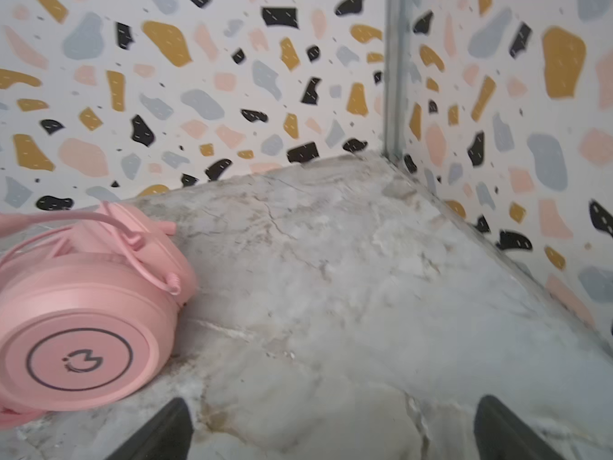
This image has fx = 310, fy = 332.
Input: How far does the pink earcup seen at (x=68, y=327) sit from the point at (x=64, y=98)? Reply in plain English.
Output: The point at (x=64, y=98) and the pink earcup seen at (x=68, y=327) sit about 40.1 centimeters from each other.
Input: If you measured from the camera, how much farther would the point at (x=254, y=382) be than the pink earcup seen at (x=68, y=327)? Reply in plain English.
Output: With the pink earcup seen at (x=68, y=327) set to zero depth, the point at (x=254, y=382) sits at 3.8 centimeters.
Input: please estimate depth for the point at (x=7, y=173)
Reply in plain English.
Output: The point at (x=7, y=173) has a depth from the camera of 48.9 centimeters.
